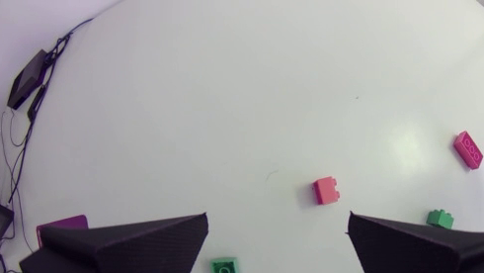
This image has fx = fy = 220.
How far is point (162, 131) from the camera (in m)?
0.311
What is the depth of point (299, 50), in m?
0.332
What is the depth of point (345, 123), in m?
0.307
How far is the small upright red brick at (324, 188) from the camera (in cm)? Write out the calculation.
Real size ≈ 3.1 cm
Edges: (322, 178), (328, 203)
Size in the image = sqrt((328 - 322)^2 + (203 - 178)^2) = 26 px
Distance = focal length * real size / size in the image = 220 * 3.1 / 26 = 26.2 cm
